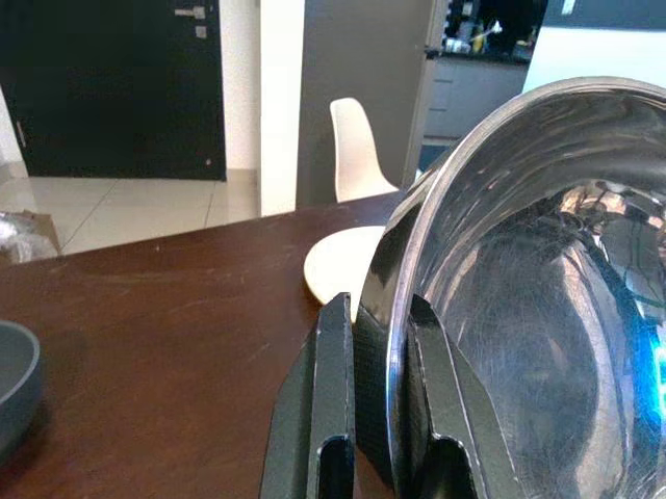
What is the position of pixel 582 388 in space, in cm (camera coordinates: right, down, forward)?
(8.7, 5.1, 14.7)

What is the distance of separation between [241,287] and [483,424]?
370 millimetres

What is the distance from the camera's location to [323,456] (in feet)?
0.208

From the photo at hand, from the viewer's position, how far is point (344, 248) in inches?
18.57

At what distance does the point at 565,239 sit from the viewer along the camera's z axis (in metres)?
0.150

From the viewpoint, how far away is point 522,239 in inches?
5.63

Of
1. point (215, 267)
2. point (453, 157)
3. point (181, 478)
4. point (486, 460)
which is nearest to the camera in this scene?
point (486, 460)

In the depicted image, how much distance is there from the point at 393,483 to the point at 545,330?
9.6 centimetres

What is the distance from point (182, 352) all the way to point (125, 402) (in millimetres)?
57

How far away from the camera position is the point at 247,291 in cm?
41.3

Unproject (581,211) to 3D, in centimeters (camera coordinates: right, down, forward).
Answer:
(8.6, -1.2, 14.7)

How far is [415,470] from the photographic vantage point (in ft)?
0.229

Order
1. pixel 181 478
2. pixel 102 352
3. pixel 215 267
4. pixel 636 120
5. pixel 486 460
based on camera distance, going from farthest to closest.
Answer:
pixel 215 267 > pixel 102 352 > pixel 181 478 > pixel 636 120 > pixel 486 460

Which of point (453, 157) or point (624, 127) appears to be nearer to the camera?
point (453, 157)

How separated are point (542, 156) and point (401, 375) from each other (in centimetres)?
8.8

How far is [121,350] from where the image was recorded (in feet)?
1.092

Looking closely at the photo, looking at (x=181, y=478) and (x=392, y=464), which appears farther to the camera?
(x=181, y=478)

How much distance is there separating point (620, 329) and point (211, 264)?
383mm

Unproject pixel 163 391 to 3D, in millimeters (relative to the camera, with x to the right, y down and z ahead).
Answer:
(-126, 106, 302)

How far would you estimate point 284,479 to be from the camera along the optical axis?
0.061 meters

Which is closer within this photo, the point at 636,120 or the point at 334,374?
the point at 334,374

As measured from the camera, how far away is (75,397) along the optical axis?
11.42 inches

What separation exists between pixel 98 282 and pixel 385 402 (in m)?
0.412
